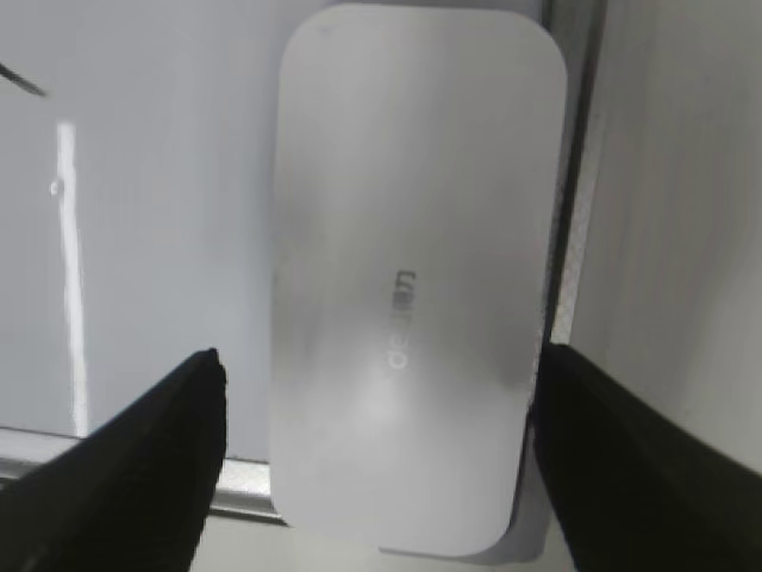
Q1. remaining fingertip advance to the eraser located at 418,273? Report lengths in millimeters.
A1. 21

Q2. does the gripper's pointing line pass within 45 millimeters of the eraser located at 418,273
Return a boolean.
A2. True

